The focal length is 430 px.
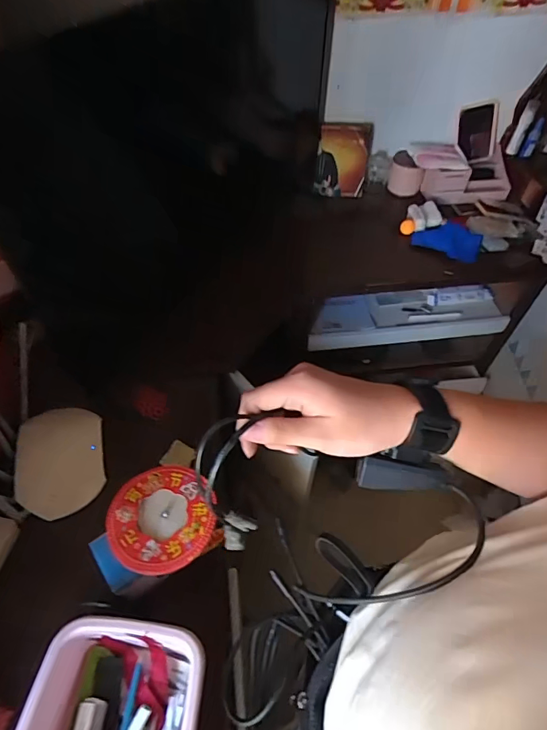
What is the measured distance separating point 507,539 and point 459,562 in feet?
0.140

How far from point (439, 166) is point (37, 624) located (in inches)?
56.83

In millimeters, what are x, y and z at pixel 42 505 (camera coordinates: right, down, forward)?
(-381, 232, 712)

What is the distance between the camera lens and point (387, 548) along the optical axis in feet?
2.436

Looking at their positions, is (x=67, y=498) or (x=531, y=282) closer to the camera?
(x=67, y=498)

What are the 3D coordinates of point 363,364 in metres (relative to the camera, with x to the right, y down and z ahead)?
(0.288, -0.001, 1.387)

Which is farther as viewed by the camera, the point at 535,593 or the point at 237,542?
the point at 237,542

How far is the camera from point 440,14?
1.040 meters

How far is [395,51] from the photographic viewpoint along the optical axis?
1076mm

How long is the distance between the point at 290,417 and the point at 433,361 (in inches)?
48.23

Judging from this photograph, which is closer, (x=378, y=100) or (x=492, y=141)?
(x=378, y=100)

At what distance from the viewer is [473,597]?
0.277 metres

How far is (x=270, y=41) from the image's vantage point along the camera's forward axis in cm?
106.5

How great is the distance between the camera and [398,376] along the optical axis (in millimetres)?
1446

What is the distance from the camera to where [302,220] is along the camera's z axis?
129.5 centimetres

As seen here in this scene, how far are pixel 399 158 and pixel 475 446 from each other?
3.902ft

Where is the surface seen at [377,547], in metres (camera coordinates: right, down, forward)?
(0.180, 0.315, 0.746)

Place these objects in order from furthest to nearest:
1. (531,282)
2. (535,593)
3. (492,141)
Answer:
(492,141) → (531,282) → (535,593)

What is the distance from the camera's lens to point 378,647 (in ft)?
1.091

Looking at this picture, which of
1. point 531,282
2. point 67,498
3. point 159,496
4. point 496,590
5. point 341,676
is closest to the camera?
point 496,590

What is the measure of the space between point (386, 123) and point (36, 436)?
1247mm

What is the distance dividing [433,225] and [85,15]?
104.7 centimetres

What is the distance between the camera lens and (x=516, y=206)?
1301mm
